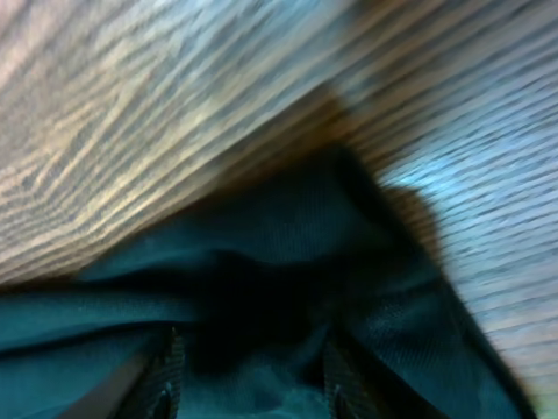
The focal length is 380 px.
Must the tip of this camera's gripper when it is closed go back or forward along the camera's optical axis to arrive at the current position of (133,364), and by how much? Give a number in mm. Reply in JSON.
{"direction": "back", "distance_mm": 26}

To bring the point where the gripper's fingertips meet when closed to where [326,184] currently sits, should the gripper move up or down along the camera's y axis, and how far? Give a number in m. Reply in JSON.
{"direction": "up", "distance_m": 0.041}

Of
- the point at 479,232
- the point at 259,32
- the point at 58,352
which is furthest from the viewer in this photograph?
the point at 58,352

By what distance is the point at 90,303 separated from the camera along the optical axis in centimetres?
13.4

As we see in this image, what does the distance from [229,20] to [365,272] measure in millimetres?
74

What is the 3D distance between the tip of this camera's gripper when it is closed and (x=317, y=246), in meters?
0.03

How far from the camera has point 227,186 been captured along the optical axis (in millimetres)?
104

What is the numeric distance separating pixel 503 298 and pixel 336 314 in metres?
0.05

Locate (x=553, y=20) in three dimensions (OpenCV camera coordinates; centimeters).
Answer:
(4.8, -3.3, 6.9)

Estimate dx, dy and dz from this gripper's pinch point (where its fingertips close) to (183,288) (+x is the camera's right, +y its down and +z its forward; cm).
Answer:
(-2.5, -0.8, 3.0)

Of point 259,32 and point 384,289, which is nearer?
point 259,32

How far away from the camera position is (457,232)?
4.01 inches

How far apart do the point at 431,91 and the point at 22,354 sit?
0.19 m

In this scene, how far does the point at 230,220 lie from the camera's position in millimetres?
104

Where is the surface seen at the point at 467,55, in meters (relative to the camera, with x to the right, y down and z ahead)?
(0.036, -0.029, 0.074)

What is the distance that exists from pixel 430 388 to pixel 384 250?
0.167 ft

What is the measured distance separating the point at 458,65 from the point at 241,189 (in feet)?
0.19

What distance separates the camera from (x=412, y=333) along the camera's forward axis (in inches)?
4.51

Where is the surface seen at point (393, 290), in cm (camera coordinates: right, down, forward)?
(3.2, 2.3, 10.9)

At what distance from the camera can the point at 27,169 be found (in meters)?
0.11

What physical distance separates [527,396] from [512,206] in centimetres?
9.1

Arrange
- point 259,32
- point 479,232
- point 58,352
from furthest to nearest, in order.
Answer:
point 58,352, point 479,232, point 259,32

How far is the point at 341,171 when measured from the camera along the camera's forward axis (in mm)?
92

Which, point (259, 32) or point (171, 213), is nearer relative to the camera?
point (259, 32)

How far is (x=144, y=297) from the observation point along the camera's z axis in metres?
0.13

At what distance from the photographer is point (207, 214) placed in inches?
4.24

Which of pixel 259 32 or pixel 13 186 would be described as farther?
pixel 13 186
